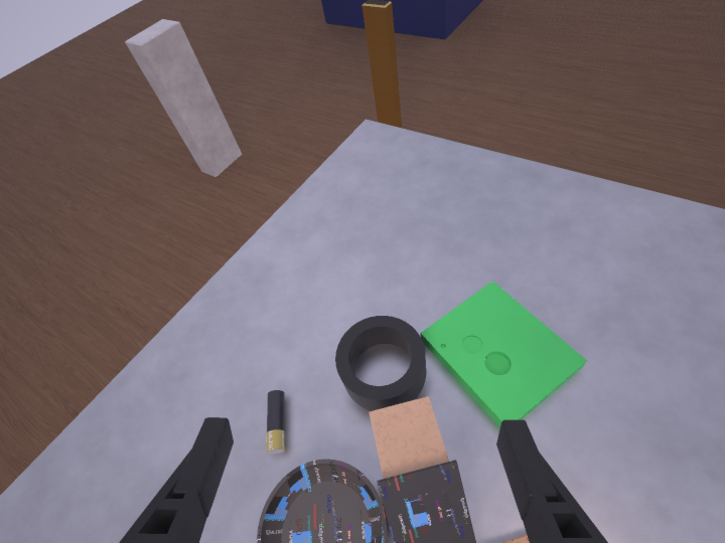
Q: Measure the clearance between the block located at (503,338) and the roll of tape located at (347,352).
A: approx. 0.4 inches
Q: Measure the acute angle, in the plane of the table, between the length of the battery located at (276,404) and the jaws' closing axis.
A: approx. 83°
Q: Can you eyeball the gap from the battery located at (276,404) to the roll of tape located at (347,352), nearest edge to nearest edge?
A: approx. 3.0 inches
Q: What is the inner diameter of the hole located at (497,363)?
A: approx. 1.2 inches
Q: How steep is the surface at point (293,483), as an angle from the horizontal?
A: approx. 61°
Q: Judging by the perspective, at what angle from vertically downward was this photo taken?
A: approx. 37°
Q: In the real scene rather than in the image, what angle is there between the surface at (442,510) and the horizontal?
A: approx. 46°
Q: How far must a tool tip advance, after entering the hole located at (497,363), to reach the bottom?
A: approx. 0.3 inches
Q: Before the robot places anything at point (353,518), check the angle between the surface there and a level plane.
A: approx. 0°
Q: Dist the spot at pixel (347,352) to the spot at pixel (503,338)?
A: approx. 7.6 inches
